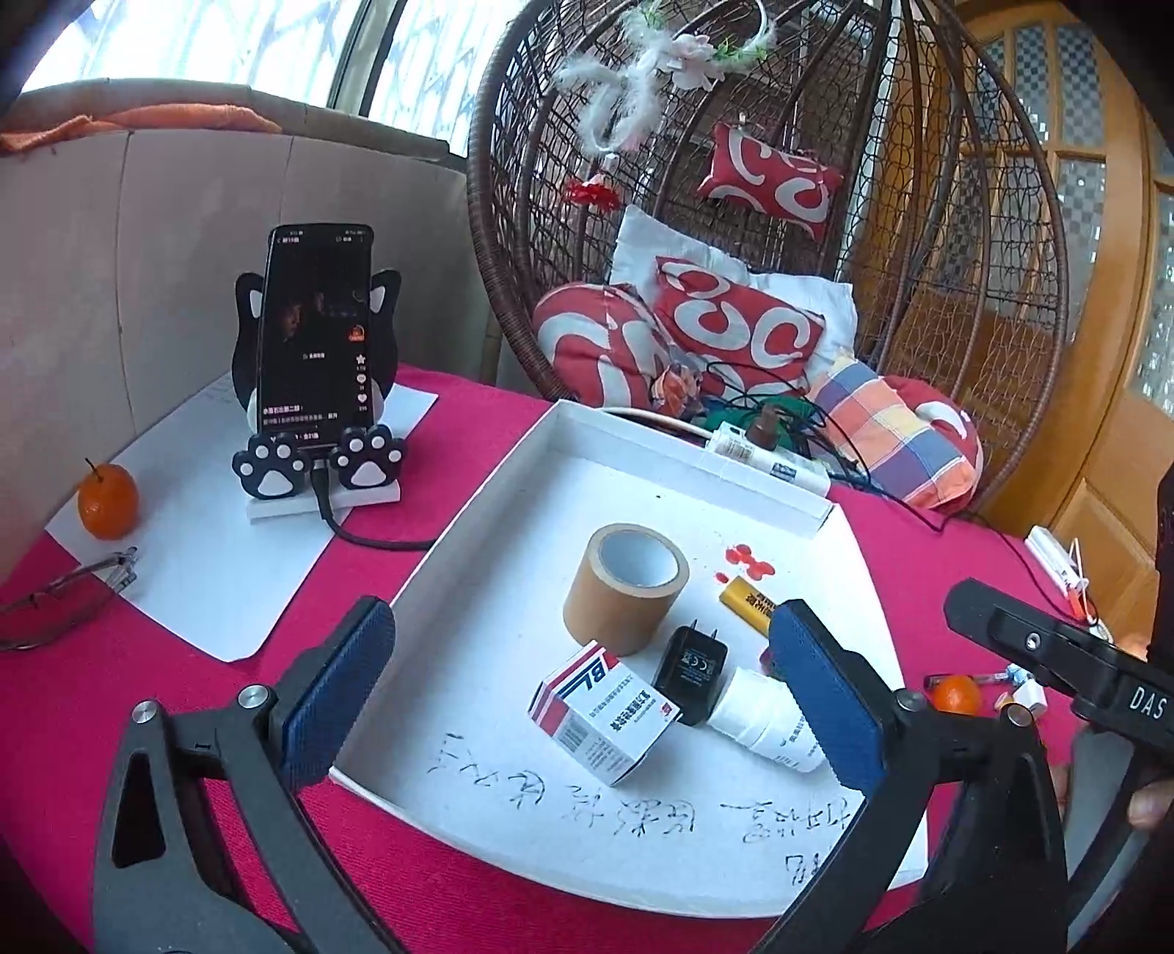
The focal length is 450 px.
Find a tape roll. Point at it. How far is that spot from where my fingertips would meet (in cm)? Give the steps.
Where the fingertips would meet: at (580, 597), depth ≈ 13.1 cm
Tape roll: at (625, 555), depth ≈ 21.8 cm
Forward = object depth − fingertip depth = 21.8 − 13.1 = 8.7 cm
Right of the fingertips ≈ 2.2 cm
Down from the fingertips ≈ 0.2 cm
Straight-line distance = √(forward² + right² + down²) = √(8.7² + 2.2² + 0.2²) = 9.0 cm
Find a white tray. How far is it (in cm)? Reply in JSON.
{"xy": [711, 829], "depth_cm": 14.3}
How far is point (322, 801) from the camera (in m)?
0.115
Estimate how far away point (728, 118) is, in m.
0.717
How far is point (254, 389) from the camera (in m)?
0.229
